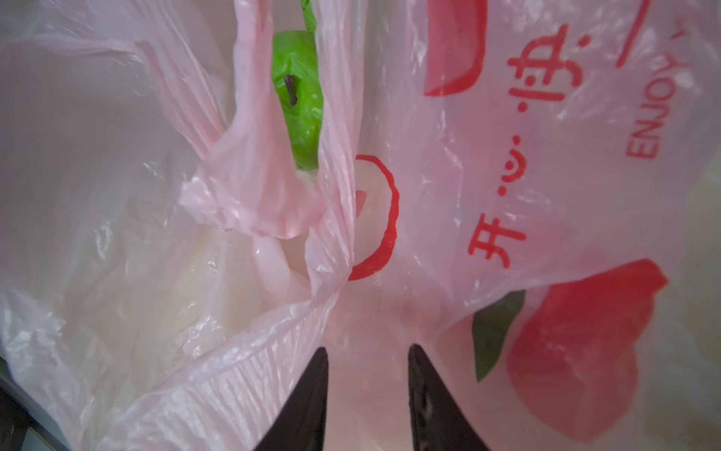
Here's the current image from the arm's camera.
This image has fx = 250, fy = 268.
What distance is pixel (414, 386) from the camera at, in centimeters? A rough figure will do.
9 centimeters
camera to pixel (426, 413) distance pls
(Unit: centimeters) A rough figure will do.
7 centimeters
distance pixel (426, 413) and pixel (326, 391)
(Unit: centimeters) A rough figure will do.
3 centimeters
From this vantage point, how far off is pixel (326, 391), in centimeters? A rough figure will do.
9 centimeters
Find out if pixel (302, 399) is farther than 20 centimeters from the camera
no
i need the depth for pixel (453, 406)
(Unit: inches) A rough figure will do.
3 inches
